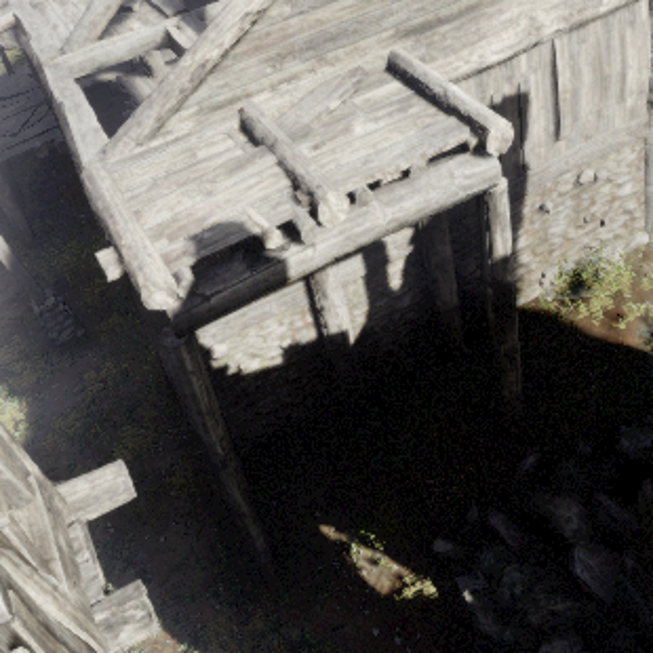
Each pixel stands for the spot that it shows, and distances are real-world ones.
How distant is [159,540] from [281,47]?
8310 millimetres

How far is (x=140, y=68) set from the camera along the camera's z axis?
59.0ft

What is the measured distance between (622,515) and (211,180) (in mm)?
7161

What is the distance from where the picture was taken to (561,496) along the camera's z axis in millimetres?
10016

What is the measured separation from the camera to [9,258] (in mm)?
14058

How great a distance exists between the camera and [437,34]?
9770 mm

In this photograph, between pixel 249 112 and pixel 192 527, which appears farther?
pixel 192 527

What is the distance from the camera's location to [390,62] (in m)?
9.47

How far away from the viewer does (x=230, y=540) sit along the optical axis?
444 inches

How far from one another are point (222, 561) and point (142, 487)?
2.44m

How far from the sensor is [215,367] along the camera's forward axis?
10993 millimetres

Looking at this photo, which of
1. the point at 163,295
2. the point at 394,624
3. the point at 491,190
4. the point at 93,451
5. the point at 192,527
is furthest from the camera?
the point at 93,451

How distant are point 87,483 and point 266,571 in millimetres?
4439

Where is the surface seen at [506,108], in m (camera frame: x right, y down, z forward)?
(2.86, -3.47, 10.89)

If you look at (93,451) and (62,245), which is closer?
(93,451)

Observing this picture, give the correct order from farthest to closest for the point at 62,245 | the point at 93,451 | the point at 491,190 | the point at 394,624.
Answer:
1. the point at 62,245
2. the point at 93,451
3. the point at 394,624
4. the point at 491,190

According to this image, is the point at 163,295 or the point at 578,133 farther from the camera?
the point at 578,133

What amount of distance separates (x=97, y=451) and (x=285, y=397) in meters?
4.36

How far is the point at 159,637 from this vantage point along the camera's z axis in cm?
1054

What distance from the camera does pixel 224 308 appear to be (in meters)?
7.75

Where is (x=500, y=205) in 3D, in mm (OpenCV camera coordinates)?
(2250, -1570, 8862)

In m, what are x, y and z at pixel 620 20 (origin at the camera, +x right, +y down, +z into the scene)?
(4.68, -4.89, 10.98)

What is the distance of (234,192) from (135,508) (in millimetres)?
6837
